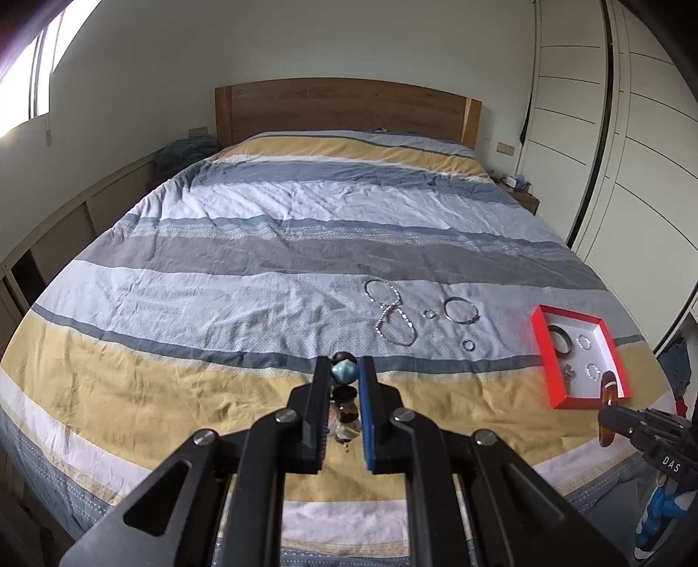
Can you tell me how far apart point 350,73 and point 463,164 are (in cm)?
95.1

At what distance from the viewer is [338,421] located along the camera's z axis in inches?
4.56

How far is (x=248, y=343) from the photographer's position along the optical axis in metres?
0.36

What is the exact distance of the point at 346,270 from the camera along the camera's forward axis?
0.50 m

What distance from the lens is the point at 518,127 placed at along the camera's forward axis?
4.886ft

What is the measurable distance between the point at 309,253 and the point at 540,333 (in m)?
0.48

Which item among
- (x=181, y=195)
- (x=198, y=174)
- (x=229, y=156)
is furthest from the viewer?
(x=229, y=156)

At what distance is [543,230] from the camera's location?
79.7 cm

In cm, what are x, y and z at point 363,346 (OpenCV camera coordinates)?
(2.6, 7.4, 37.1)

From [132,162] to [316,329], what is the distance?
5.823ft

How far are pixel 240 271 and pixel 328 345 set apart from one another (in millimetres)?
244

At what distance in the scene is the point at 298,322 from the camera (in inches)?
15.62

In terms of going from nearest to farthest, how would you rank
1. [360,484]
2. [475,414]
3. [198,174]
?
[360,484] → [475,414] → [198,174]

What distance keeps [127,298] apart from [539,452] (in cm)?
73.1

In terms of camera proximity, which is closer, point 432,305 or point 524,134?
point 432,305

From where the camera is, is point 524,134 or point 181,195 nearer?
point 181,195

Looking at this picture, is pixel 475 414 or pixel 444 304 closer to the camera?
pixel 475 414

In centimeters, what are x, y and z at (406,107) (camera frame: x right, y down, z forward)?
(41.1, -124.5, 144.0)

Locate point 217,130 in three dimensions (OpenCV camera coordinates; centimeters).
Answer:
(-91.3, -116.1, 149.1)

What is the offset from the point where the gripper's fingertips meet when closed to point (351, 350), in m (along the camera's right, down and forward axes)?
(0.009, 0.044, 0.235)

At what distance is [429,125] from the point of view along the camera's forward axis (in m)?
1.52

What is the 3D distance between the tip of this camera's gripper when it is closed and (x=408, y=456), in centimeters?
7.2

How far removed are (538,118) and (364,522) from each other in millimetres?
2406

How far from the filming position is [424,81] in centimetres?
134.1

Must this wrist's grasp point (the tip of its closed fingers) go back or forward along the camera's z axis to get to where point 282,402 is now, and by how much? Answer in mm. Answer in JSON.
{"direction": "forward", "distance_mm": 170}

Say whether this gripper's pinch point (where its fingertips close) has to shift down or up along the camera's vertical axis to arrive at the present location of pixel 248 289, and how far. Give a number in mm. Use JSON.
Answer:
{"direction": "up", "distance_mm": 41}

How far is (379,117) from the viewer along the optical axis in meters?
1.50
